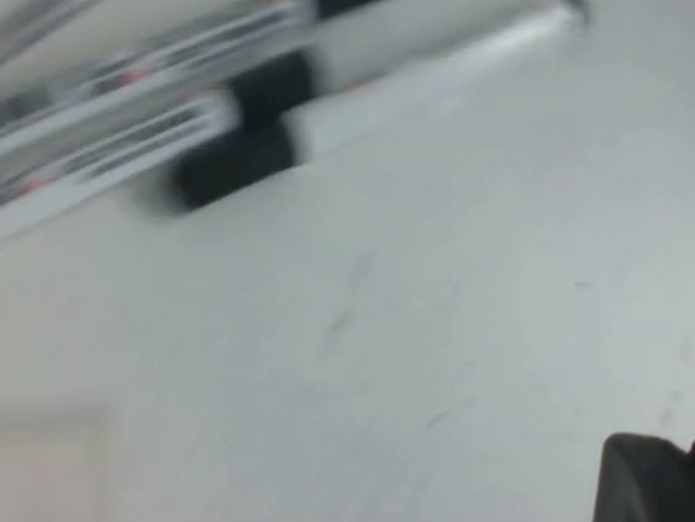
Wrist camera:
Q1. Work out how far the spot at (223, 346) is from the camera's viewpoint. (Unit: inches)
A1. Around 10.3 inches.

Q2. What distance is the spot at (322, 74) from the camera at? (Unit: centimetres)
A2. I'd estimate 29.1 centimetres.

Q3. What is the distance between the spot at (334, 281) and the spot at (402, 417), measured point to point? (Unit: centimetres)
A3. I'd say 4.4 centimetres.

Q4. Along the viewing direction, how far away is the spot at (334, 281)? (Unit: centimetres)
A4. Approximately 27.5 centimetres.

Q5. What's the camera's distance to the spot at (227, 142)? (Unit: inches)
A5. It's roughly 10.8 inches from the lens.

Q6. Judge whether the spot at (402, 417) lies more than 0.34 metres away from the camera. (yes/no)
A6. no

